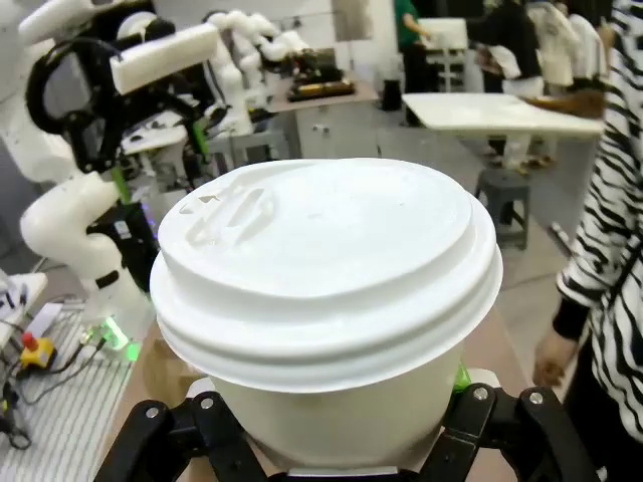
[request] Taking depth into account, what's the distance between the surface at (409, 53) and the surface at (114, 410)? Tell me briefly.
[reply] Approximately 435.8 centimetres.
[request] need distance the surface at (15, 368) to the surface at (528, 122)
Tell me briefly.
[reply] The distance is about 201.4 centimetres.
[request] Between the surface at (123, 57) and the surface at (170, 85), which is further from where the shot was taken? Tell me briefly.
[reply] Farther: the surface at (170, 85)
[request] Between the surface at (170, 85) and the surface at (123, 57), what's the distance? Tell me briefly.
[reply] Straight line: 12.3 centimetres.
